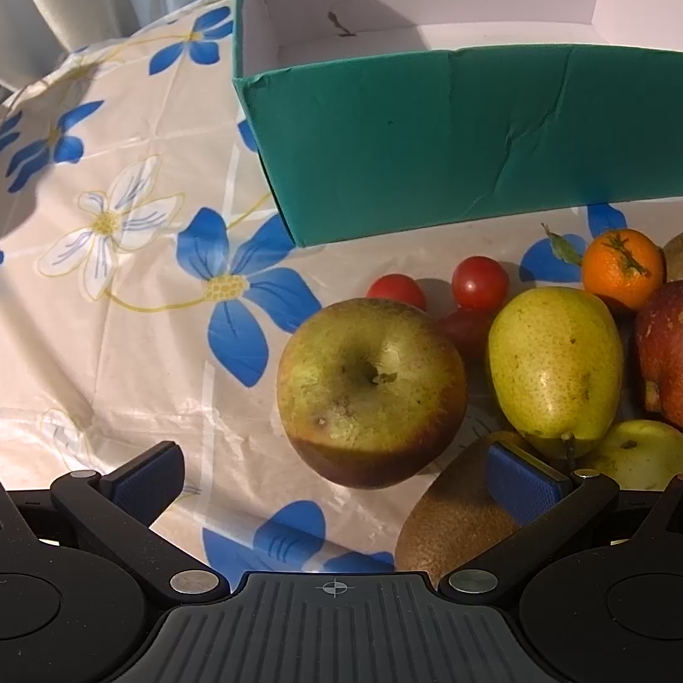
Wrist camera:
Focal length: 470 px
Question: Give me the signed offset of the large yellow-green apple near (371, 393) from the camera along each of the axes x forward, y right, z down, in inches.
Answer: (6.0, 0.5, 0.8)

